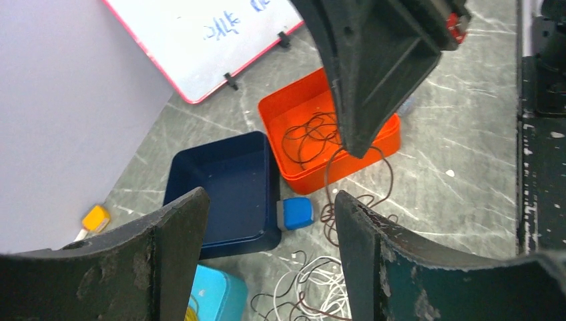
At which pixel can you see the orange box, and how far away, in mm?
(294, 177), 411mm
